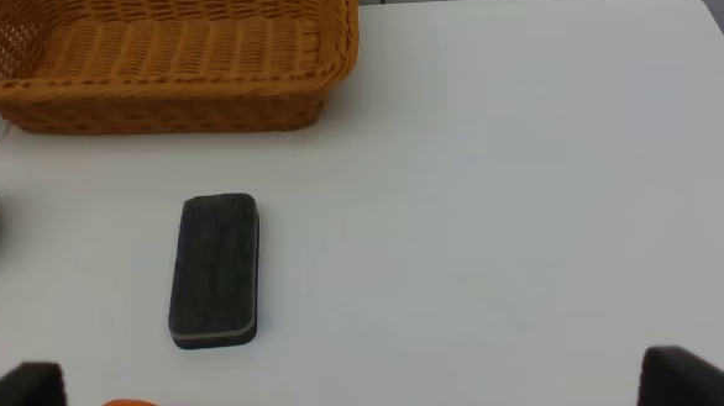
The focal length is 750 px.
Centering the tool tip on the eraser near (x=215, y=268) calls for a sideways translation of 2.5 inches left.
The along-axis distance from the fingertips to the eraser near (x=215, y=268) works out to 11.9 inches.
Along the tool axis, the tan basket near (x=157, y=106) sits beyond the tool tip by 16.0 inches.
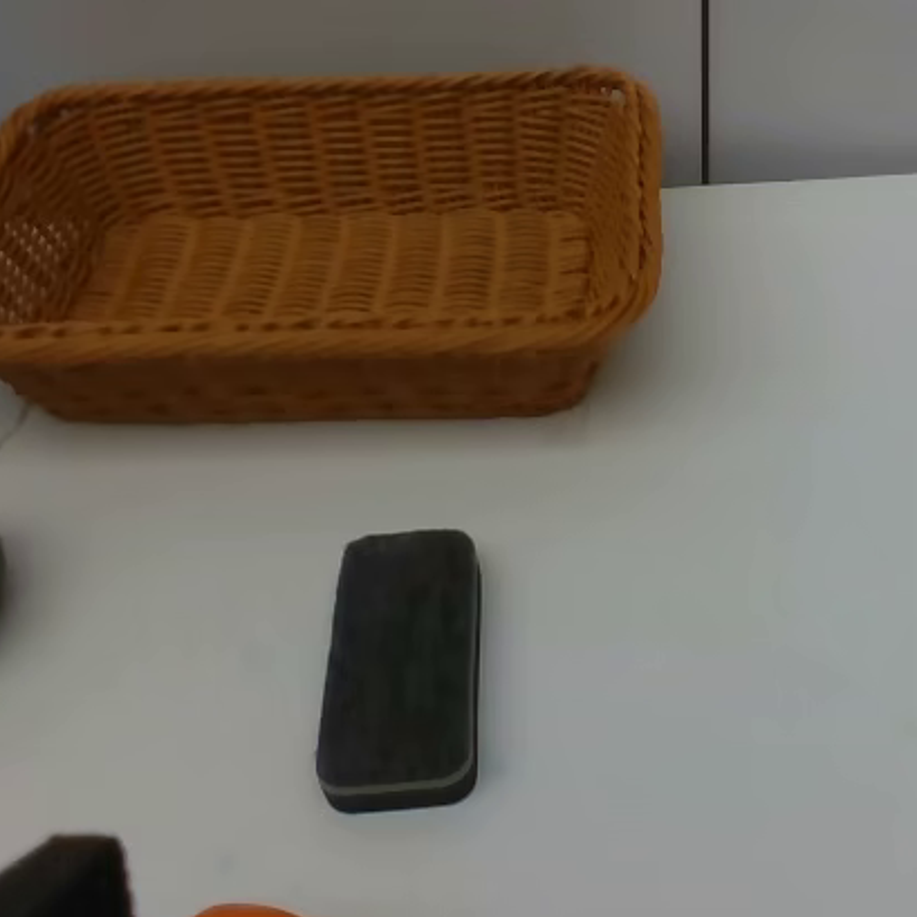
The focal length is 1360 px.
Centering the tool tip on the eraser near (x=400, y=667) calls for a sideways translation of 2.5 inches left.
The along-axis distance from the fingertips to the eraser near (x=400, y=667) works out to 11.9 inches.
